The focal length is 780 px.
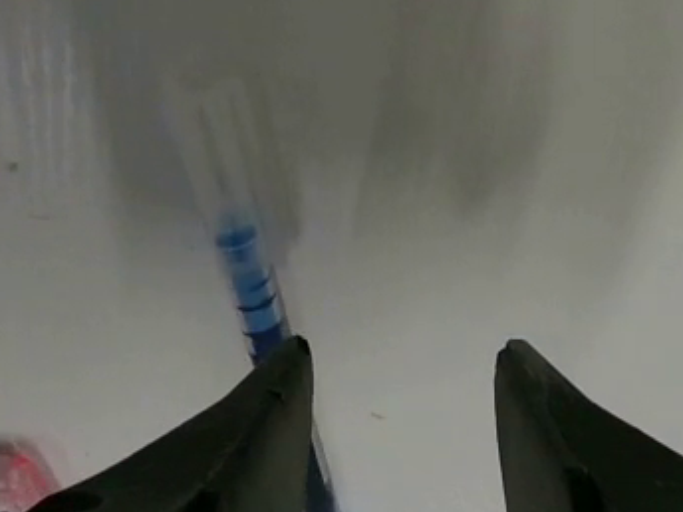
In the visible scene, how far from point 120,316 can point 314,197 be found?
0.169 feet

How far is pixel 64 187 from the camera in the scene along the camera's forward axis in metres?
0.158

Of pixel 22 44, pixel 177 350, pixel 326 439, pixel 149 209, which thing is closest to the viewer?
pixel 22 44

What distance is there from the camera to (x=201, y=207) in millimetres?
164

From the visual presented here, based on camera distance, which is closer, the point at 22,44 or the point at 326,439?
the point at 22,44

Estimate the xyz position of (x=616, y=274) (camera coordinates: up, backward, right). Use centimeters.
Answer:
(-0.5, -18.8, 6.8)

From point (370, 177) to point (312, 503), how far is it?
0.325 ft

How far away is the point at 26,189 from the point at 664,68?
5.17 inches

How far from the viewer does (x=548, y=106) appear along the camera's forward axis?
0.524 feet

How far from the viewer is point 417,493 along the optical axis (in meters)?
0.226

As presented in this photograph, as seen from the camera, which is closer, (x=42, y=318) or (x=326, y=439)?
(x=42, y=318)

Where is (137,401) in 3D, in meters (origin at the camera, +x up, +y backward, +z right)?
(-0.035, -0.193, -0.048)

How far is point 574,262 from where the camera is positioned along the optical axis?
0.604ft

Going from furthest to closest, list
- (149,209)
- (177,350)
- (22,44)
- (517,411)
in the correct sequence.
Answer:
(177,350), (149,209), (22,44), (517,411)

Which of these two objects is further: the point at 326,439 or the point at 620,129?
the point at 326,439

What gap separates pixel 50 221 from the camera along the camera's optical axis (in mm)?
162

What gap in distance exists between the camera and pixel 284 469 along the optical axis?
11.6 centimetres

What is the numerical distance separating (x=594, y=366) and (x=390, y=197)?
80 millimetres

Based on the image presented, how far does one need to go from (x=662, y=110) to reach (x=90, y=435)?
0.154 metres

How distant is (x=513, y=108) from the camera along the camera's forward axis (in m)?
0.159

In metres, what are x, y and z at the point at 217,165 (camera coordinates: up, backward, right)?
(0.018, -0.159, -0.025)

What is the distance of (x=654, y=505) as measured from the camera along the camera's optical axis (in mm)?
70
